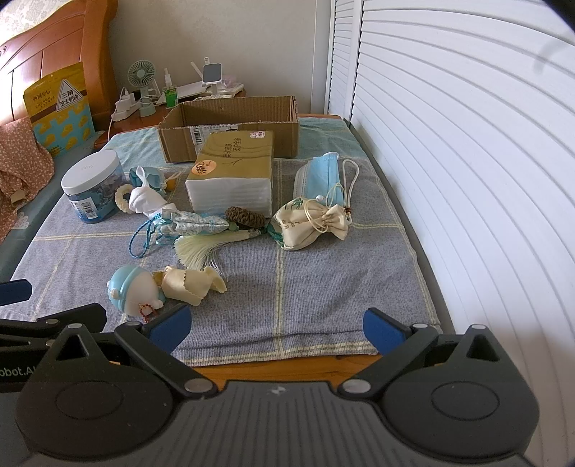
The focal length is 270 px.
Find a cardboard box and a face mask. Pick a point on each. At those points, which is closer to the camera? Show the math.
Cardboard box: pixel (210, 119), depth ≈ 47.5 cm
Face mask: pixel (318, 177), depth ≈ 31.4 cm
Depths: 31.4 < 47.5
Closer to the camera: face mask
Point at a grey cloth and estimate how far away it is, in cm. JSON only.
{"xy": [286, 304], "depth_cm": 23.7}
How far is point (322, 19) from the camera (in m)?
0.725
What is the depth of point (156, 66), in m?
0.830
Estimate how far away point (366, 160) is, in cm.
40.7
